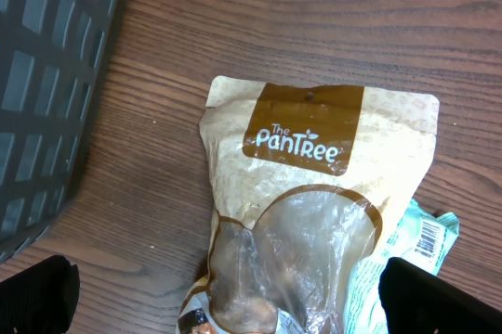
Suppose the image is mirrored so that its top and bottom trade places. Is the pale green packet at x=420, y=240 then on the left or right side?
right
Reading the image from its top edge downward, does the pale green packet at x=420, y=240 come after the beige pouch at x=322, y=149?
yes
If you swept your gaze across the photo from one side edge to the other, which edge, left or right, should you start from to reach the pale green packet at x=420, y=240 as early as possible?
right
